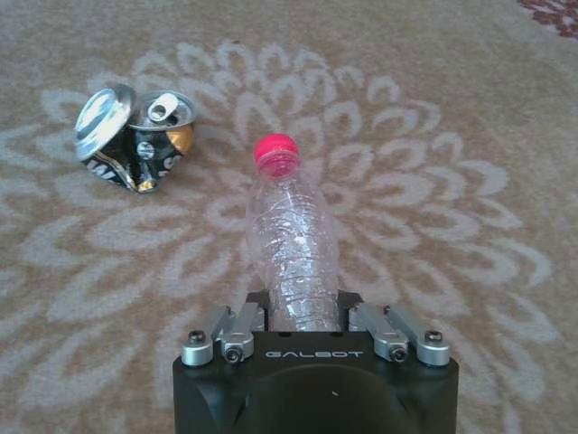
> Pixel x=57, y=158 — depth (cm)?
About 26.8 cm
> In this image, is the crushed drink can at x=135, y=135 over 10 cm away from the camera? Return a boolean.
True
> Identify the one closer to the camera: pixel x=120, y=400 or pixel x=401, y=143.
Pixel x=120, y=400
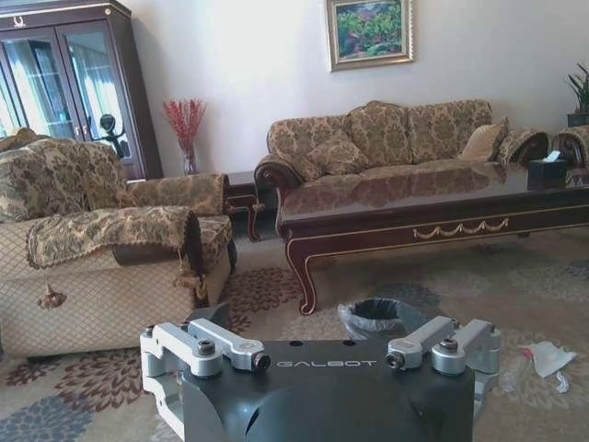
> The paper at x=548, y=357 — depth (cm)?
About 132.0 cm
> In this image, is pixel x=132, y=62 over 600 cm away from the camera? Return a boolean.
False
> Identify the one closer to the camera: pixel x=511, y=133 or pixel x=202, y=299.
Pixel x=202, y=299
